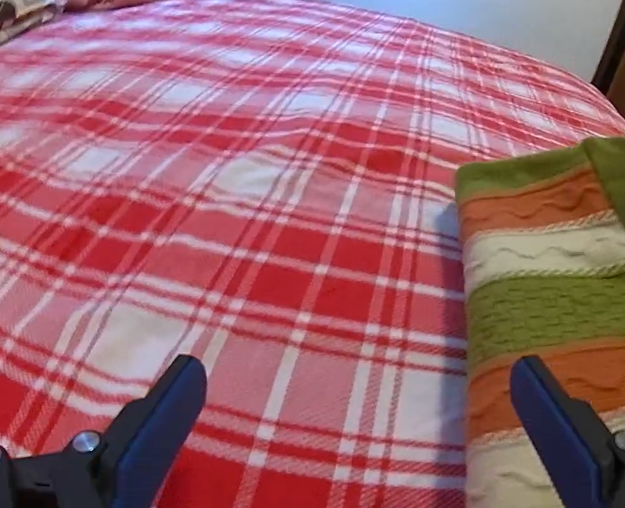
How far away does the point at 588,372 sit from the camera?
0.457 feet

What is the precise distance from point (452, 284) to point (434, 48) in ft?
2.406

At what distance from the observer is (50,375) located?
0.557 feet

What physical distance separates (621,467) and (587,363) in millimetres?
108

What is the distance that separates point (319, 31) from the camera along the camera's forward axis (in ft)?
2.383

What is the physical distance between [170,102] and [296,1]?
0.886m

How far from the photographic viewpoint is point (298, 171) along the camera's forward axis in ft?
1.059

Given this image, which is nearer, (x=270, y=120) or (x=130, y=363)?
(x=130, y=363)

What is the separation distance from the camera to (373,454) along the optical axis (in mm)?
164

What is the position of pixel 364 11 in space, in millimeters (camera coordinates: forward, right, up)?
(1061, 144, 762)

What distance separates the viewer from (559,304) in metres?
0.171

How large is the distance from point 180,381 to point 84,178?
0.276 m

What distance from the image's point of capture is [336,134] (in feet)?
1.239

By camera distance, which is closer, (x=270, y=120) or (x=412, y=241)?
(x=412, y=241)

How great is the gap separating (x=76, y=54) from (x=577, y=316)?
76.9 cm

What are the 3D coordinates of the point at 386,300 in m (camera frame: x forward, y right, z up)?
(0.233, 0.044, -0.028)

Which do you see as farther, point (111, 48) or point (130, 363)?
point (111, 48)

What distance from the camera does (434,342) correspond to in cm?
21.4

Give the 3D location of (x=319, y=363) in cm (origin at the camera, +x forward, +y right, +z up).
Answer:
(19.8, 0.3, -5.6)

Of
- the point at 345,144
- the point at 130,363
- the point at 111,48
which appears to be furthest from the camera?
the point at 111,48

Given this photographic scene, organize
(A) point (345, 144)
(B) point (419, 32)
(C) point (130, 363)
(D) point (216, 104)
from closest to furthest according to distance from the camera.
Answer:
1. (C) point (130, 363)
2. (A) point (345, 144)
3. (D) point (216, 104)
4. (B) point (419, 32)

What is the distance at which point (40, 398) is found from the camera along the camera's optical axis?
15.8cm

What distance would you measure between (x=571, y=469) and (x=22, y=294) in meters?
0.286
